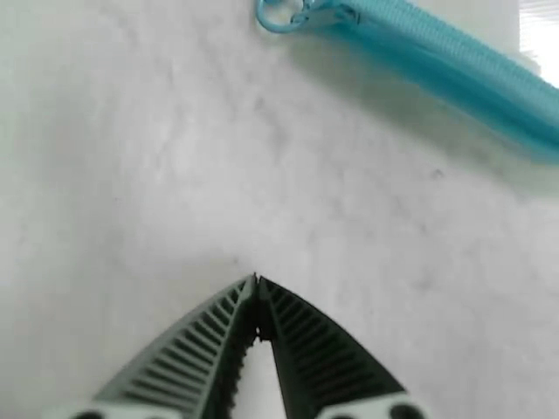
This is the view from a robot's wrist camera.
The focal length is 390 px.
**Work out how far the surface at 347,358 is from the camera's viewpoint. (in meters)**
Roughly 0.090 m from the viewpoint.

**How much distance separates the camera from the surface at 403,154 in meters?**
I'd estimate 0.171 m.

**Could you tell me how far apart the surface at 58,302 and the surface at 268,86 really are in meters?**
Straight line: 0.132 m.

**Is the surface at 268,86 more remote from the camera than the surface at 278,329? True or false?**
true

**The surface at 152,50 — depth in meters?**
I'd estimate 0.183 m.

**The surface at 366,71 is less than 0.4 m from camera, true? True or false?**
true

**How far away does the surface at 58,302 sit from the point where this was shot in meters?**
Roughly 0.172 m.

